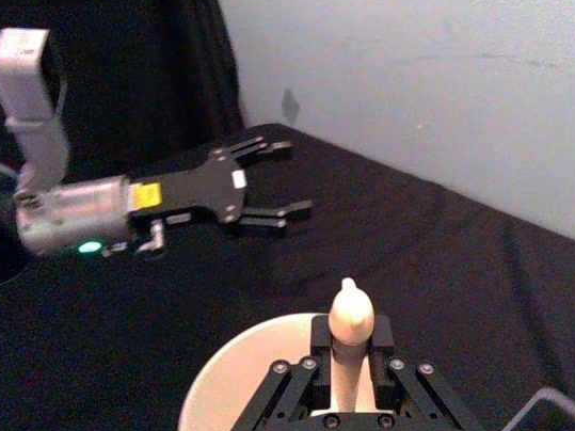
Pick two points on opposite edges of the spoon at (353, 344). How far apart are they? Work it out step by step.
Actual size ≈ 1.2 cm
Edges: (332, 344), (367, 344)
Size in pixels = 367 - 332 = 35 px
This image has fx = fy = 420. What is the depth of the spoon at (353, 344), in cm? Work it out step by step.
Depth = focal length · actual size / size in pixels = 420 · 1.2 / 35 = 14.4 cm
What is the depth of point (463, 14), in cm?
44.5
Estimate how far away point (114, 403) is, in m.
0.338
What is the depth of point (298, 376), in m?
0.127
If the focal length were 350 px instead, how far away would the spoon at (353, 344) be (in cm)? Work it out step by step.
Depth = focal length · actual size / size in pixels = 350 · 1.2 / 35 = 12.0 cm
